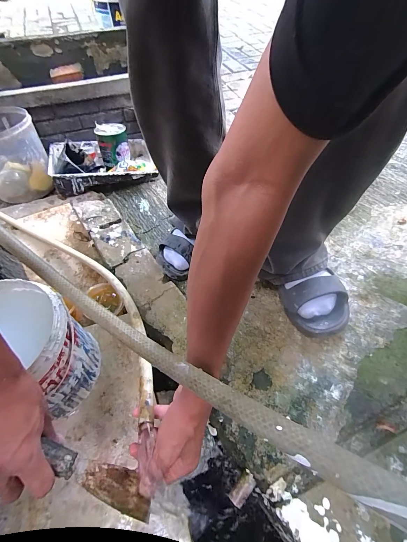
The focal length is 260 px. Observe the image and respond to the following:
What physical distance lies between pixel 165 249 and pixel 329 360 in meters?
0.415

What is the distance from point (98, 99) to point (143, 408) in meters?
1.024

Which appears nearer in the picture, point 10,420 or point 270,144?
point 270,144

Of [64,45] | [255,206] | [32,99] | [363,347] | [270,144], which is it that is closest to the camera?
[270,144]

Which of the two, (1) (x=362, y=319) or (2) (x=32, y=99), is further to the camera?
(2) (x=32, y=99)

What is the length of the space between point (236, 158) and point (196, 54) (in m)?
0.241

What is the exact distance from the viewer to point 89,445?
17.31 inches

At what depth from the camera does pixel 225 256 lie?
0.224 meters

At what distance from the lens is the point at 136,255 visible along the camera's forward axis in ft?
2.139

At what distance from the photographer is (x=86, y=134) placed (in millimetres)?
1019

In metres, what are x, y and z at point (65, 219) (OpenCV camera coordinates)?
(-0.424, -0.158, 0.812)

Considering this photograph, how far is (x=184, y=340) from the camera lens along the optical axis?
18.89 inches

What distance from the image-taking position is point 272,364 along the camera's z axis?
0.440 metres

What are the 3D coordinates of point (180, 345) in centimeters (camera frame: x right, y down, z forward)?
(-4.1, 13.4, 47.7)

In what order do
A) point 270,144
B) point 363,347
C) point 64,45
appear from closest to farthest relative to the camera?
point 270,144 < point 363,347 < point 64,45

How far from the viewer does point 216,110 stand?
409mm

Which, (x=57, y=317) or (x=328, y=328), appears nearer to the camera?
(x=57, y=317)

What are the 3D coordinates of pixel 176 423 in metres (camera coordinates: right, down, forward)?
(-0.030, 0.172, 0.297)

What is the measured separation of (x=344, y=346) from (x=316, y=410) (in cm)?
12.6

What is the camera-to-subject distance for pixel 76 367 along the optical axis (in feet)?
1.384

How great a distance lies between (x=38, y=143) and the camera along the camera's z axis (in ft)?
2.799

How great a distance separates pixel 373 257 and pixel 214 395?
573 millimetres

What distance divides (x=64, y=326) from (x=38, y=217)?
0.589 metres
